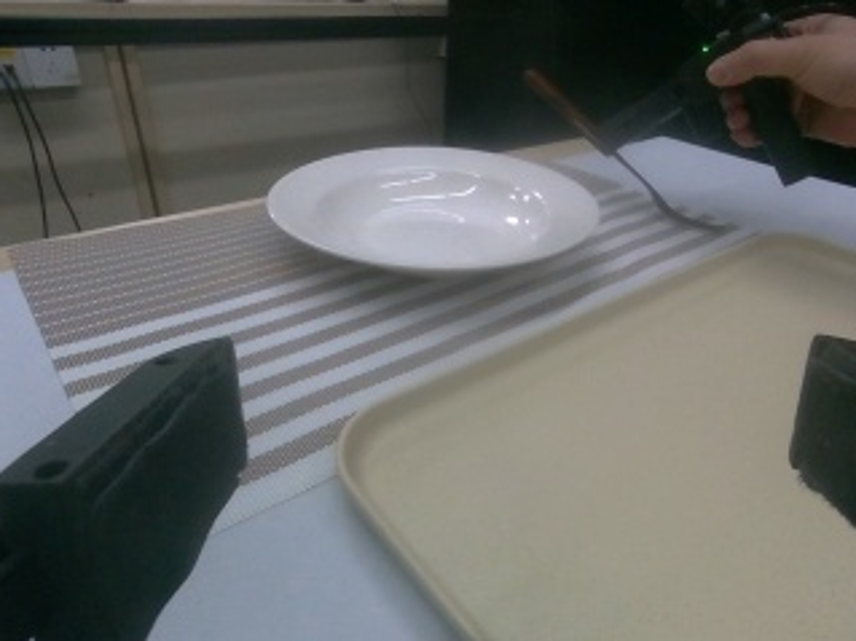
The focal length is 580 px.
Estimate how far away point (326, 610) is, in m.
0.175
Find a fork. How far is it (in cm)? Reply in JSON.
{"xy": [637, 172], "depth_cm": 53.0}
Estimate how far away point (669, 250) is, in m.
0.413
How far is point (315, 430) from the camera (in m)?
0.240
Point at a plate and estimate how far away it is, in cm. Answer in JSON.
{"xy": [430, 207], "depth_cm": 43.7}
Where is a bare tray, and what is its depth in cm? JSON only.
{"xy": [637, 443], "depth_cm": 23.9}
